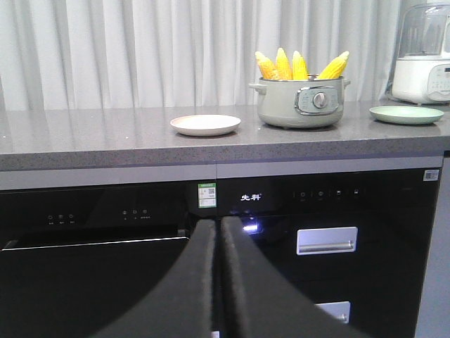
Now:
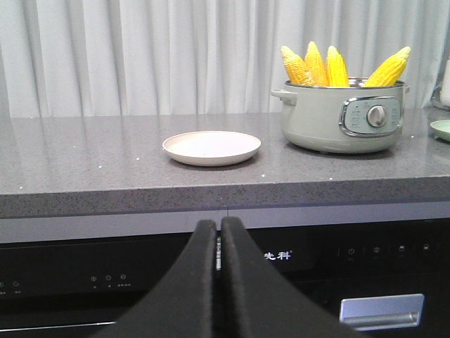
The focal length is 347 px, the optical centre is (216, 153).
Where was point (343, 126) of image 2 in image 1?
[297, 108]
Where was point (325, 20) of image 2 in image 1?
[297, 30]
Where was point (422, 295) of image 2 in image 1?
[356, 227]
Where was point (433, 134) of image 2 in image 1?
[373, 117]
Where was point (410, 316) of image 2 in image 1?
[349, 244]
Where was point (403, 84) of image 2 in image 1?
[342, 78]
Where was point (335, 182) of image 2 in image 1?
[288, 143]
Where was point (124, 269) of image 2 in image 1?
[146, 206]
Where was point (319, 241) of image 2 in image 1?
[280, 187]
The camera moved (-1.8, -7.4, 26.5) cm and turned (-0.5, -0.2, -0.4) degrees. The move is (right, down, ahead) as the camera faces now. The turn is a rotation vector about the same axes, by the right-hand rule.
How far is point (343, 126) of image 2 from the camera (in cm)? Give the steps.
In image 1: (297, 108)
Lens distortion: small
Without the rotation = (297, 108) rotated by (0.5, 0.2, 0.4) degrees = (299, 105)
Disparity in x = 299 − 343 = -44 px
Pixels from centre = 299 − 216 = 83 px
Depth = (focal length × move right − pixels from centre × move ahead) / disparity = (347 × (-1.8) − 83 × 26.5) / (-44) = (-624.6 − 2199.5) / (-44) = -2824.1 / (-44) = 64.2 cm
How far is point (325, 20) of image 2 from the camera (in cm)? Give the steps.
In image 1: (297, 30)
Lens distortion: small
Without the rotation = (297, 30) rotated by (0.5, 0.2, 0.4) degrees = (299, 27)
Disparity in x = 299 − 325 = -26 px
Pixels from centre = 299 − 216 = 83 px
Depth = (focal length × move right − pixels from centre × move ahead) / disparity = (347 × (-1.8) − 83 × 26.5) / (-26) = (-624.6 − 2199.5) / (-26) = -2824.1 / (-26) = 108.6 cm
